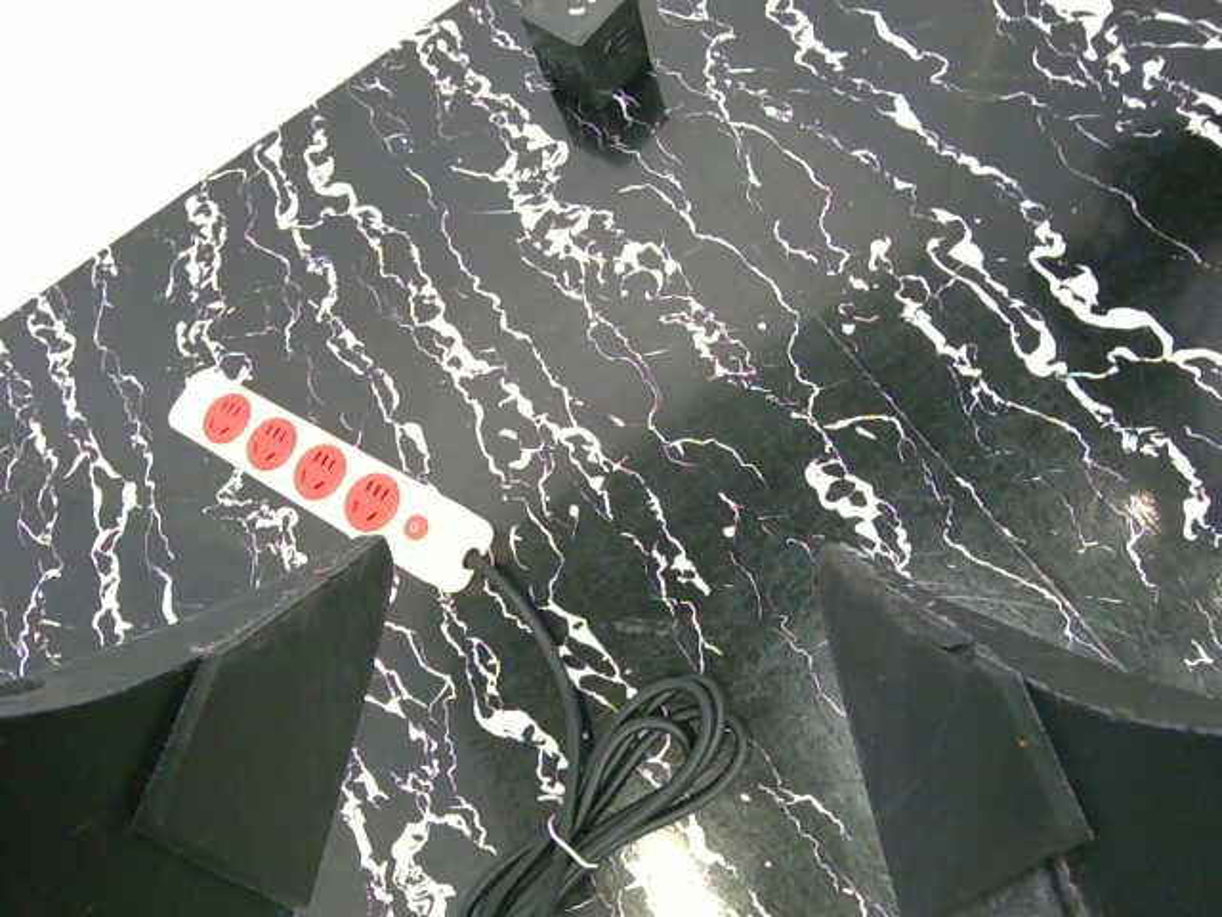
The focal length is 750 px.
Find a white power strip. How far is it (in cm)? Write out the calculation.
Pixel: (354, 491)
Edge pixels: (310, 511), (350, 446)
Size in pixels = sqrt((350 - 310)^2 + (511 - 446)^2) = 76 px
Real size ≈ 4.5 cm
Distance = focal length * real size / size in pixels = 750 * 4.5 / 76 = 44.4 cm
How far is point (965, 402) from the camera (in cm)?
39.4
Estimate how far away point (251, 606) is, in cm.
10.3
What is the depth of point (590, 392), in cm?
45.4
